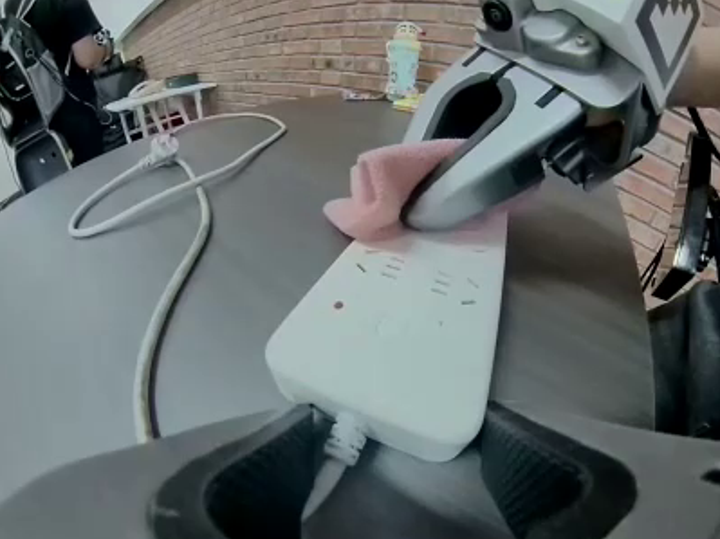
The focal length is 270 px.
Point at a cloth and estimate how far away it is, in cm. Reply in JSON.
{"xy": [388, 186], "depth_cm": 12.5}
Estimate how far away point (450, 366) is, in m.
0.099
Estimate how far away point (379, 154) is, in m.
0.116
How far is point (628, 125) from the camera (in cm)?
9.6
